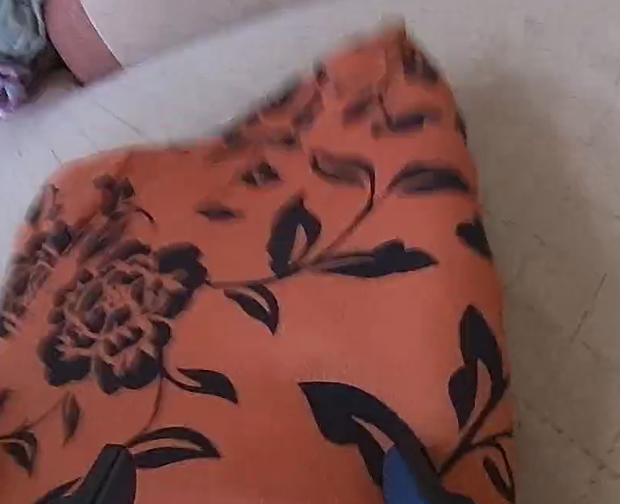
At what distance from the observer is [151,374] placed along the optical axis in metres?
0.160

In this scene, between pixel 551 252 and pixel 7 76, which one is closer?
pixel 551 252

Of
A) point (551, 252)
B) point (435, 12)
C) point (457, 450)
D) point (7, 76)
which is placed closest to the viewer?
point (457, 450)

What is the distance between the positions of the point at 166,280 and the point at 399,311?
0.316 feet

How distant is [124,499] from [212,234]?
12.4cm

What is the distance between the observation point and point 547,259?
18.1 centimetres

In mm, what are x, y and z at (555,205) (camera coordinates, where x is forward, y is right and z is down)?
(195, 110, -24)

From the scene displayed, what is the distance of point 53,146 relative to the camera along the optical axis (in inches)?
17.26

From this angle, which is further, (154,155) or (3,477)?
(154,155)

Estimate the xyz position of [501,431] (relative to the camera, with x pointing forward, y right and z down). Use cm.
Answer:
(11.7, 5.4, 4.7)

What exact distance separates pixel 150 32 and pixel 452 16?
0.345 m

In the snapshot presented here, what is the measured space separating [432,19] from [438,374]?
0.298 metres

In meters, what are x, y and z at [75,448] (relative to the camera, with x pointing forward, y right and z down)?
(0.150, -0.086, 0.071)

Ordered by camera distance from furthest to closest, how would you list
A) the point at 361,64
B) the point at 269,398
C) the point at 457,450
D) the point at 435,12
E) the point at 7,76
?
the point at 7,76 > the point at 435,12 > the point at 361,64 > the point at 269,398 > the point at 457,450

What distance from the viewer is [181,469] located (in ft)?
0.435

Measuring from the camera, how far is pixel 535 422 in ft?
0.473

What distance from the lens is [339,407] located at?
13.3 centimetres

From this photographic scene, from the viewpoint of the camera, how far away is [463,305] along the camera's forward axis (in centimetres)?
13.9

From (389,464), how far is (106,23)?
0.572 metres

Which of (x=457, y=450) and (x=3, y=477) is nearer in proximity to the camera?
(x=457, y=450)

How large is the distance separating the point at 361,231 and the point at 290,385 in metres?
0.061

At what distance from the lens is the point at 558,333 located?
16.0 cm

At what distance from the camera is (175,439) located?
14.1 cm
